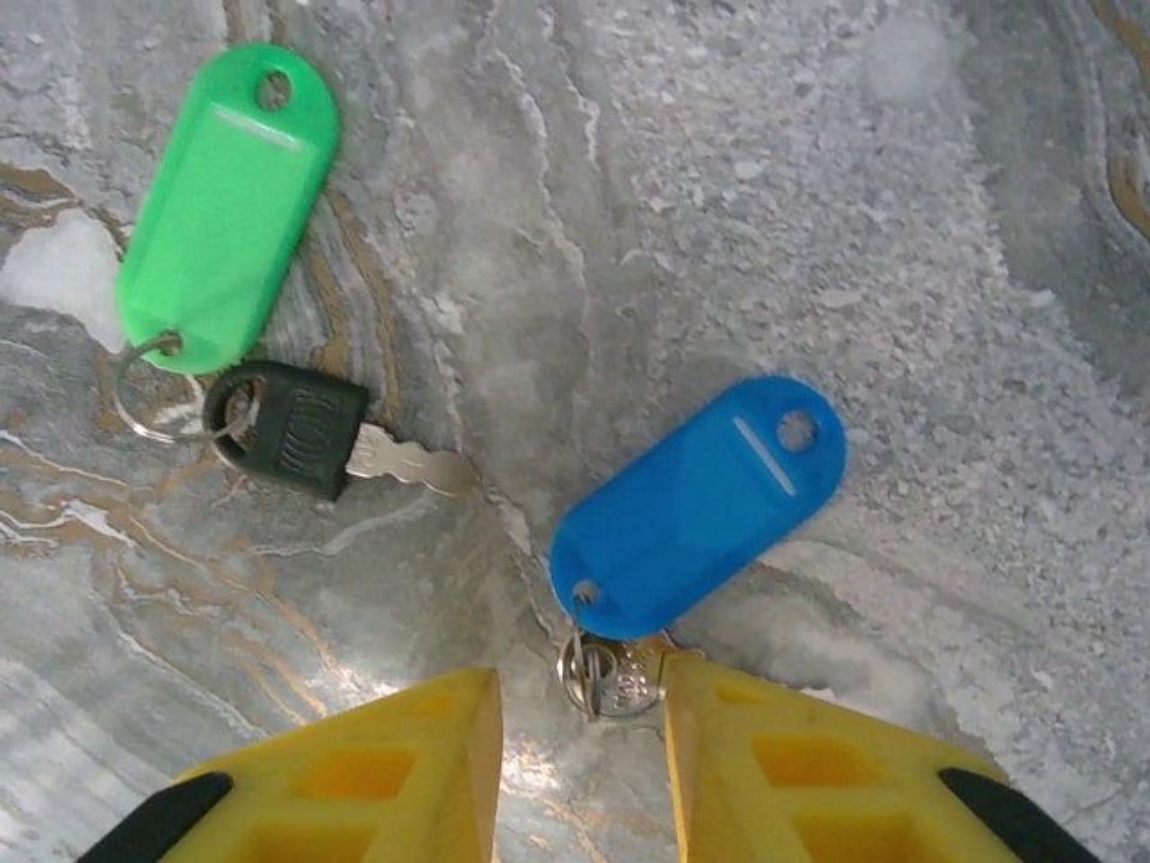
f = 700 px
- Sorting the blue key at pixel (708, 498) and the green key at pixel (245, 162) by pixel x in descending order, which comes first, the blue key at pixel (708, 498) or the green key at pixel (245, 162)?
- The blue key.
- If the photo were cut along a vertical line running between the blue key at pixel (708, 498) and the green key at pixel (245, 162), which piece would hold the blue key at pixel (708, 498), the right or left one?
- Right.
